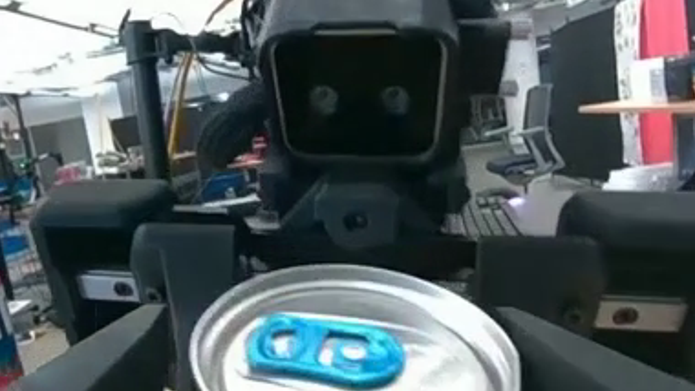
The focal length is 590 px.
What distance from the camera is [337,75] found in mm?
154

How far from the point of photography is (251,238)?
168 mm

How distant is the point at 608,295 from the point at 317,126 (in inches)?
3.40

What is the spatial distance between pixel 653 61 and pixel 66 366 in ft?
10.381

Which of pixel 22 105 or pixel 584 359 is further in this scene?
pixel 22 105

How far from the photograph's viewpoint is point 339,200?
16.8cm

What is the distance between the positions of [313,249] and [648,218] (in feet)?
0.271

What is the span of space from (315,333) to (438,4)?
90mm

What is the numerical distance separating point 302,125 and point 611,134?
4.922m

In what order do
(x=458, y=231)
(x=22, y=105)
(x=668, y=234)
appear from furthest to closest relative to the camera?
(x=22, y=105) > (x=458, y=231) > (x=668, y=234)

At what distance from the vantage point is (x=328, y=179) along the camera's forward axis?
17.2 centimetres

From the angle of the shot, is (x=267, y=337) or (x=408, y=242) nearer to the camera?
(x=267, y=337)

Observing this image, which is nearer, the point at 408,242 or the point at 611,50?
the point at 408,242

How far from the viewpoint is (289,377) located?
0.089 meters

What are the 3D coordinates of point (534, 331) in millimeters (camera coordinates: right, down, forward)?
(29, 21, 96)

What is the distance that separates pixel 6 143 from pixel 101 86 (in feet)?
5.100

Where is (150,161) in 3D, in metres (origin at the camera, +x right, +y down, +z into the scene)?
(-0.366, -0.063, 1.070)

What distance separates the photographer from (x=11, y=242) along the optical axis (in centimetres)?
434.8

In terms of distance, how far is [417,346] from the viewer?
0.097 m

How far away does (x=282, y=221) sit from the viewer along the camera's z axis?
0.564ft

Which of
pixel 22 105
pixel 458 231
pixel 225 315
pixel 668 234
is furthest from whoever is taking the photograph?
pixel 22 105

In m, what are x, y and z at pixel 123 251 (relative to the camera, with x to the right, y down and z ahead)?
(-0.064, 0.016, 0.163)

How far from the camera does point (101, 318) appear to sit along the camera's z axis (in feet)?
0.583
